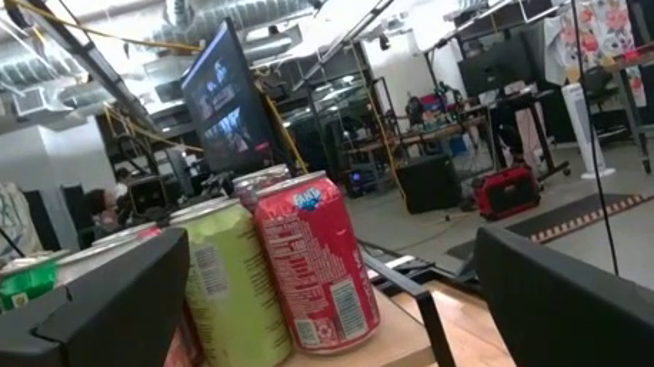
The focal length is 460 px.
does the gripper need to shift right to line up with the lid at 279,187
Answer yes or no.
No
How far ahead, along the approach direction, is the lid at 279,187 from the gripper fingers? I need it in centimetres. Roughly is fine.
20
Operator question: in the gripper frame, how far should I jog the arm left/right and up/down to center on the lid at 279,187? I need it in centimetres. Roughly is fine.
left by 2 and down by 8
